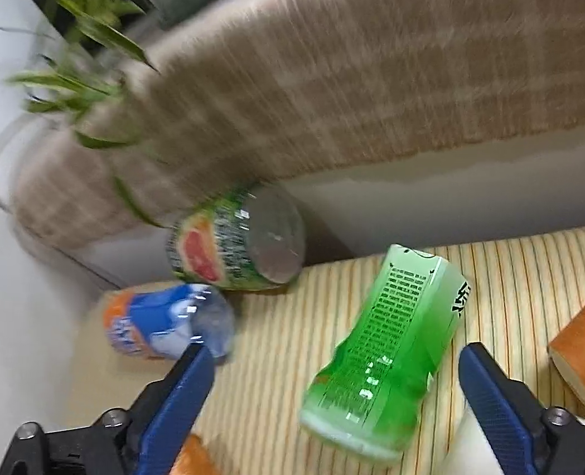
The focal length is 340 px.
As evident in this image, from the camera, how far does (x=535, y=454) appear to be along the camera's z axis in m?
0.052

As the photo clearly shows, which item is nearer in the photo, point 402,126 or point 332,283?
point 402,126

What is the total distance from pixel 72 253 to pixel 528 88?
596 mm

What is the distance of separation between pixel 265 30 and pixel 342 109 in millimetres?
74

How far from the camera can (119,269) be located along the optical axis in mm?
491

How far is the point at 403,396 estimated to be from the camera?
0.150m

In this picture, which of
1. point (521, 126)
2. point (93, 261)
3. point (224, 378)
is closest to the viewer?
point (521, 126)

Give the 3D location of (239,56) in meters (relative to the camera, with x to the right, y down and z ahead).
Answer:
(-0.036, -0.112, 0.192)

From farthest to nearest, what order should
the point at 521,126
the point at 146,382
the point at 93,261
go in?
the point at 93,261
the point at 146,382
the point at 521,126

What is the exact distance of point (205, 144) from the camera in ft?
0.856

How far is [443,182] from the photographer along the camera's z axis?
9.77 inches

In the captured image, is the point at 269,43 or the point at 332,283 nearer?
the point at 269,43

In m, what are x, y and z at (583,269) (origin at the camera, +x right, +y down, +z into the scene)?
(0.194, 0.020, 0.168)

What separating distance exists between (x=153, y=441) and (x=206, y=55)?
208mm

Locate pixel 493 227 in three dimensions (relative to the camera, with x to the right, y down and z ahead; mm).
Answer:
(181, -10, 273)

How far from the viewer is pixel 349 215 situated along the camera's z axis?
0.298 metres

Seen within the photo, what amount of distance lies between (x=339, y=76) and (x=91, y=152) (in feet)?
0.786

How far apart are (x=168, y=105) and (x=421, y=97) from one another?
0.177 m

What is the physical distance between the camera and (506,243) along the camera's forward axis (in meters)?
0.210

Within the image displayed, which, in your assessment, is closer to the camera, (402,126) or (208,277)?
(402,126)

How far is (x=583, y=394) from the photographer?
0.360 ft

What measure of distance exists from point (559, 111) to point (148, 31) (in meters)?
0.340

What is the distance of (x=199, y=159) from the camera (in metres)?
0.276
